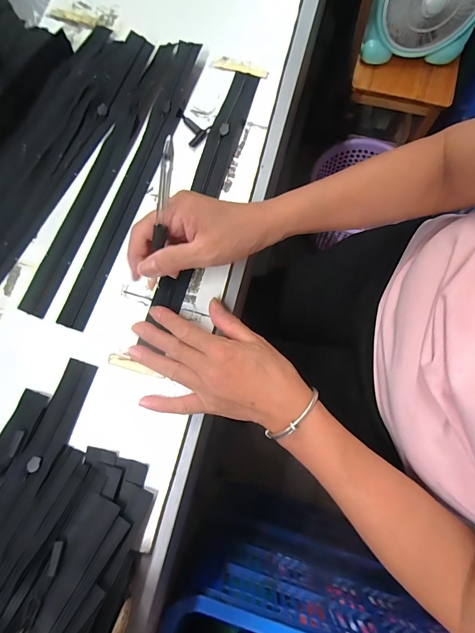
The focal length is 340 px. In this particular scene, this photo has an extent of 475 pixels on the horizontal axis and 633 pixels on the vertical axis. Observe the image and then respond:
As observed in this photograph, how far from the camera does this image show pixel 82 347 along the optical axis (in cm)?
33.8

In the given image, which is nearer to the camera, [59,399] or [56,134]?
[59,399]

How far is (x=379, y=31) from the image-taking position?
0.694 m

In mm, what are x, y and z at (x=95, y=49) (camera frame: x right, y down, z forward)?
(-172, -322, 406)

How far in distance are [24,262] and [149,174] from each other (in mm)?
165

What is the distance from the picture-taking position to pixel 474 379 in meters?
0.243

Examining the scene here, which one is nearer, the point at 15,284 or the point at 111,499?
the point at 111,499

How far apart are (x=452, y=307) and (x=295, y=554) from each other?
610mm

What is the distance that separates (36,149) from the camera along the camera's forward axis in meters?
0.380

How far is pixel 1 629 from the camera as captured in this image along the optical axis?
9.62 inches

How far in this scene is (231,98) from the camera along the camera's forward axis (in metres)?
0.386

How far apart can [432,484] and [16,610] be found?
35.8 cm

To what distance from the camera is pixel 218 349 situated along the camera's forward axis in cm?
30.1

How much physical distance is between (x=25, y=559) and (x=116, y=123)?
43.5 cm

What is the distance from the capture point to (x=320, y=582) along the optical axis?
1.945 feet

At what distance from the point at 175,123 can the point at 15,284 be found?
0.824 feet

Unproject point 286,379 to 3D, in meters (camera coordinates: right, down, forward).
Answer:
(0.044, 0.057, 0.302)

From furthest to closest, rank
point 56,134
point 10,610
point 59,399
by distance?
point 56,134 → point 59,399 → point 10,610

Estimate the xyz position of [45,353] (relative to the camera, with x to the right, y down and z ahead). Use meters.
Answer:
(-0.194, 0.037, 0.338)

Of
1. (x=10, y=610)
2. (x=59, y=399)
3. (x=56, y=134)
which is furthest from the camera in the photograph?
(x=56, y=134)

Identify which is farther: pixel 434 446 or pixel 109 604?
pixel 434 446

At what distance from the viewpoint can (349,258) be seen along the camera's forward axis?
492 millimetres

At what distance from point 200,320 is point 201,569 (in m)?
0.491
